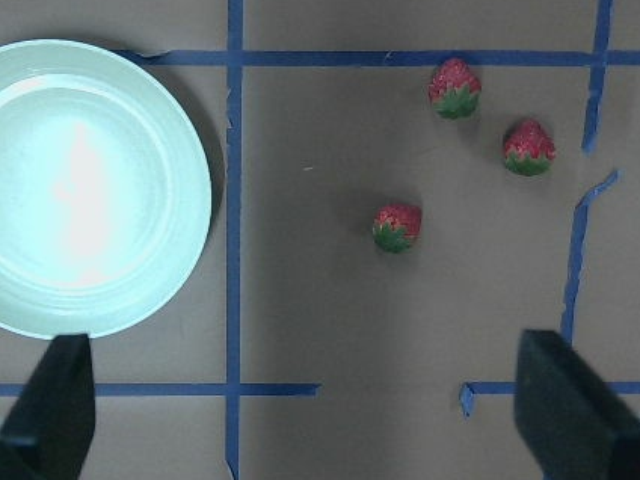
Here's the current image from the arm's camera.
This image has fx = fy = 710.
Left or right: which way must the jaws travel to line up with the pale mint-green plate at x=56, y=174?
left
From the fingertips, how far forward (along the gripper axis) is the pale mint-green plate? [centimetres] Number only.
30.3
